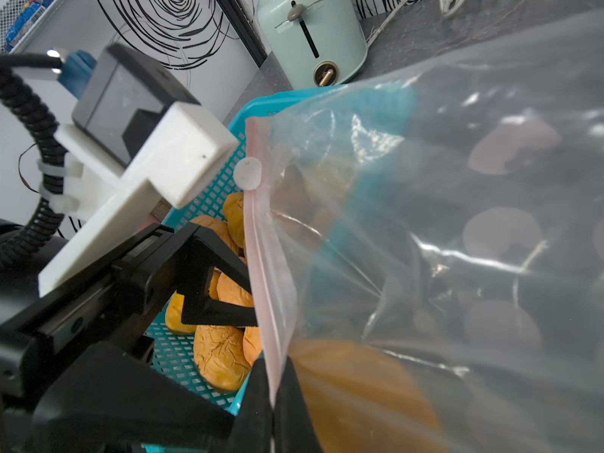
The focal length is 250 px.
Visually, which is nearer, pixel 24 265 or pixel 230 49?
pixel 24 265

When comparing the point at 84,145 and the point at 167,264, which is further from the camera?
the point at 167,264

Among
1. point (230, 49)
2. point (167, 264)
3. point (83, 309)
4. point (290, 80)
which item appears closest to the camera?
point (83, 309)

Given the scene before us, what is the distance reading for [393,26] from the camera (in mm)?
463

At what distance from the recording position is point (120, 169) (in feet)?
0.270

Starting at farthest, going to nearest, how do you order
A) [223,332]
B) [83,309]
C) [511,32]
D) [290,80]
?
[290,80] → [511,32] → [223,332] → [83,309]

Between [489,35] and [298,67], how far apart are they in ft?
0.818

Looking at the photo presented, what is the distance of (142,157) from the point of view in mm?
79

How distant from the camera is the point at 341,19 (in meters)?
0.374

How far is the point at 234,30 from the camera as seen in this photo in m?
0.685

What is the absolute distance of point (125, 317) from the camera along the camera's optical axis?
0.362 feet

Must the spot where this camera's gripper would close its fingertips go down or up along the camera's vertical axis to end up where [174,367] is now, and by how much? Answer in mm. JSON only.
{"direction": "down", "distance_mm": 92}

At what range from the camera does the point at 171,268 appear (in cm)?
13.4

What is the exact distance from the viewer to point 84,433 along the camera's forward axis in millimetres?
62

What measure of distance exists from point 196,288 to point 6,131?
23.73 inches

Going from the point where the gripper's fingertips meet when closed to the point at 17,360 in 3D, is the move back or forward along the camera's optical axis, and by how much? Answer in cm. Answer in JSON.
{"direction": "back", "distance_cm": 2.9}

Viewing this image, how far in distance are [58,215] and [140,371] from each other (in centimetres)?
7.7

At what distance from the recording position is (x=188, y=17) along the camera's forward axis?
59.9cm

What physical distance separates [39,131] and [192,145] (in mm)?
62

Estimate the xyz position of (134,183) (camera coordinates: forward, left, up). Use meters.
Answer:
(0.081, 0.058, 0.014)

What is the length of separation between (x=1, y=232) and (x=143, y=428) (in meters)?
0.120

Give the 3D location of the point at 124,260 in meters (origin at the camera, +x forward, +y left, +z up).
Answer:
(0.110, 0.084, -0.015)

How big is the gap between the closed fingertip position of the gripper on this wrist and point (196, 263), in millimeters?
92

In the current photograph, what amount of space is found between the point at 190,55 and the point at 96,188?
693 mm

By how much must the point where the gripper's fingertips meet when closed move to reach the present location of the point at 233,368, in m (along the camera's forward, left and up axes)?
(0.152, 0.059, -0.082)

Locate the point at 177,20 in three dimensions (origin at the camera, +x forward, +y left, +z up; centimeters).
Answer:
(58.4, 30.6, 47.0)

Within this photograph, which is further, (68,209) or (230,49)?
(230,49)
